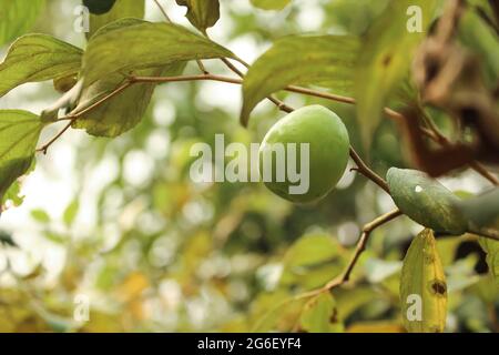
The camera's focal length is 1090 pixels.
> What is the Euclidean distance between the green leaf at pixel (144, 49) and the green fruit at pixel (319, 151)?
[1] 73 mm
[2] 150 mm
1
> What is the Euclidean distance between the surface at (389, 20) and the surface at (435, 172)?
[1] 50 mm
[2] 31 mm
1
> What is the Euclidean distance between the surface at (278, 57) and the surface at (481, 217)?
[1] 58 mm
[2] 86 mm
2
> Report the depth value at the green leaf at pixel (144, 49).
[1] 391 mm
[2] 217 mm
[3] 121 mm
1
